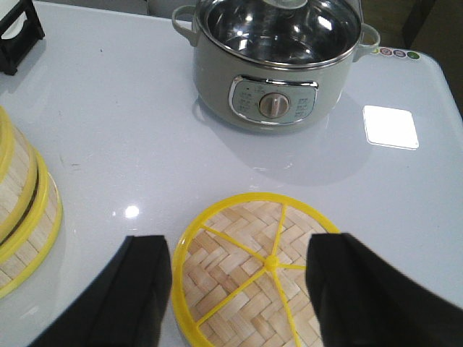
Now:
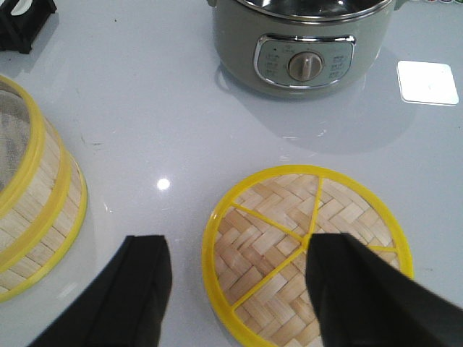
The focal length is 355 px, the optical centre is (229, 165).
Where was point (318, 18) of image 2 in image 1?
[287, 65]
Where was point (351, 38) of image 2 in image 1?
[315, 84]
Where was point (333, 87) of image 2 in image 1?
[299, 125]
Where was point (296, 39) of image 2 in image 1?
[267, 81]
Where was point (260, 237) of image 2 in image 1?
[226, 258]
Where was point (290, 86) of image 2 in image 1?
[261, 121]
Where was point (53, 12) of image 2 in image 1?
[41, 39]
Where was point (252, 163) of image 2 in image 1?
[223, 189]
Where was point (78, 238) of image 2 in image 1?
[50, 254]
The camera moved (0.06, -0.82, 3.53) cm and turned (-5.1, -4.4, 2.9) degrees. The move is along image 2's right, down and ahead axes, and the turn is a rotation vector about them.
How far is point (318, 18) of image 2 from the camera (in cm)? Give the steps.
Same point in image 1: (287, 65)
Lens distortion: small
Without the rotation = (287, 65) rotated by (5.1, 4.4, -2.9) degrees = (311, 24)
Parallax in x = 311 - 318 = -7 px, too small to triangulate
Estimated depth ≈ 39.6 cm
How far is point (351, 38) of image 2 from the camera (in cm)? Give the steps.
Same point in image 1: (315, 84)
Lens distortion: small
Without the rotation = (315, 84) rotated by (5.1, 4.4, -2.9) degrees = (342, 43)
Parallax in x = 342 - 351 = -9 px, too small to triangulate
Estimated depth ≈ 42.1 cm
